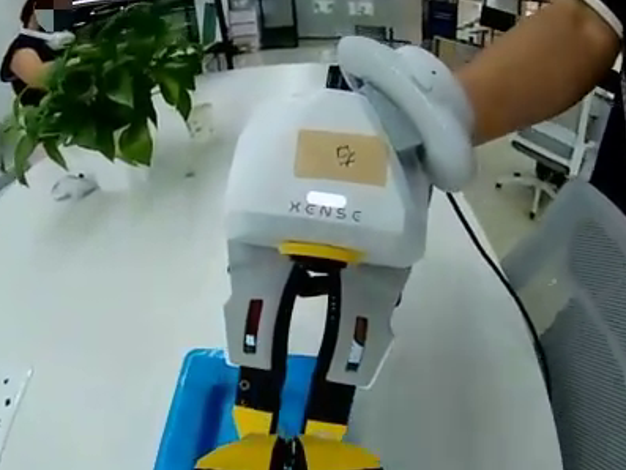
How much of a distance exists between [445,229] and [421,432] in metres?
0.289

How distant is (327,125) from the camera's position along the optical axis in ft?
0.304

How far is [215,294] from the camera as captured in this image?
0.359 meters

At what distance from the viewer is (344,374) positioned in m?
0.146

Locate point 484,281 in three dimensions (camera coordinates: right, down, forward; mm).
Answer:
(211, 50, 367)

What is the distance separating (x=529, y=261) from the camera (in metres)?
0.362

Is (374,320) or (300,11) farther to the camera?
(300,11)

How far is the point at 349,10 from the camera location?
16.303ft

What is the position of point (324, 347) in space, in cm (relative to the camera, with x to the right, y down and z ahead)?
(0.6, 5.4, 15.4)

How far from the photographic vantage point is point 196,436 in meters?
0.220

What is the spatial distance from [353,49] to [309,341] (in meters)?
0.269

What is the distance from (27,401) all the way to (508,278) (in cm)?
60.5

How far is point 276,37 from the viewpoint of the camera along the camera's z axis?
5434mm

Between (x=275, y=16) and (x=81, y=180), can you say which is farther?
(x=275, y=16)

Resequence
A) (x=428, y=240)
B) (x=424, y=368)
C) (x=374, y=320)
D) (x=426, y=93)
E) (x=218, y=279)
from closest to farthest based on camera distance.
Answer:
(x=426, y=93), (x=374, y=320), (x=424, y=368), (x=218, y=279), (x=428, y=240)

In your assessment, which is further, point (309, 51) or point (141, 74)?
point (309, 51)

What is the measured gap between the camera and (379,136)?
92 mm

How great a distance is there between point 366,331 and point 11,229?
30.49 inches

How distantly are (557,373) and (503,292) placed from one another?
124mm

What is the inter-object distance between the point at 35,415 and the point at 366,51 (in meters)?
0.411

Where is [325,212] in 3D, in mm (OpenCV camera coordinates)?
(3, -6, 87)

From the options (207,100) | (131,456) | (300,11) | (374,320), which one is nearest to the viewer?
(374,320)

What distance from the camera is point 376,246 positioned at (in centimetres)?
9.2
